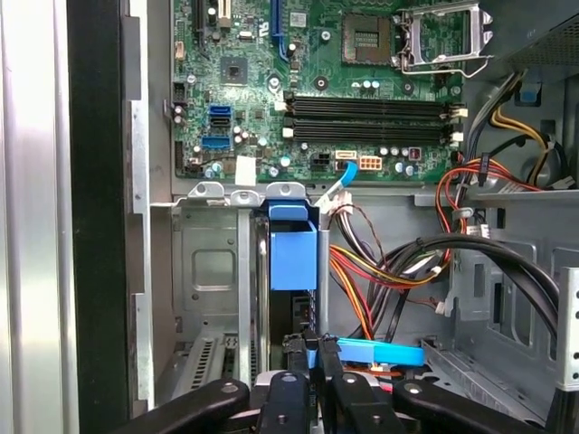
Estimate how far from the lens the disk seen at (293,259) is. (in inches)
Approximately 6.3 inches

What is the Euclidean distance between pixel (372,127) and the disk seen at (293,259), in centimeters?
Approximately 17.9 centimeters

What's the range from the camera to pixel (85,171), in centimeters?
Approximately 13.2 centimeters

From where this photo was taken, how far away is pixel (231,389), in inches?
Approximately 4.1 inches

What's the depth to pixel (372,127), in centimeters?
Approximately 29.6 centimeters

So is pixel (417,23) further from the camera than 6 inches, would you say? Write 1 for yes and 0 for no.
1

